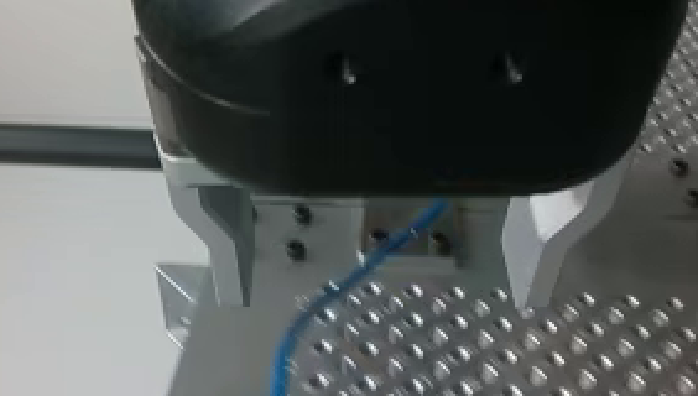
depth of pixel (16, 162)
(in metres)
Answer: 0.528 m
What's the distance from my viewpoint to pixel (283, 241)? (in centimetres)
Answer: 38.9 cm
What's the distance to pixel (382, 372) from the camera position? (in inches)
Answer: 12.4 in
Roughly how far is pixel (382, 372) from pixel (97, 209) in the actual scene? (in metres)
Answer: 1.403 m
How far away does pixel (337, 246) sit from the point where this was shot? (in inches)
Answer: 15.2 in
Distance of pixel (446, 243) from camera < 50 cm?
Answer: Yes
